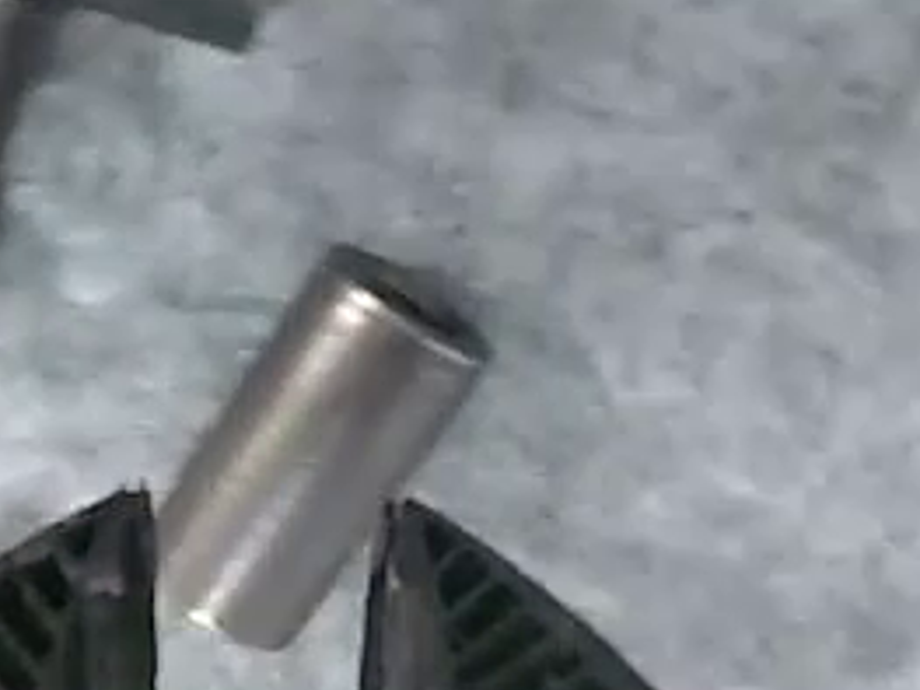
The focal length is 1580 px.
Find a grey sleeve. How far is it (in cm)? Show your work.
Pixel: (320, 450)
Edges: (197, 621), (426, 281)
Size in pixels = sqrt((426 - 197)**2 + (621 - 281)**2) = 410 px
Real size ~ 3.9 cm
Depth = focal length * real size / size in pixels = 1580 * 3.9 / 410 = 15.0 cm
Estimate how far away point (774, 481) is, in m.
0.15
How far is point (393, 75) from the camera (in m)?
0.14
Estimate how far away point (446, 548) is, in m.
0.12
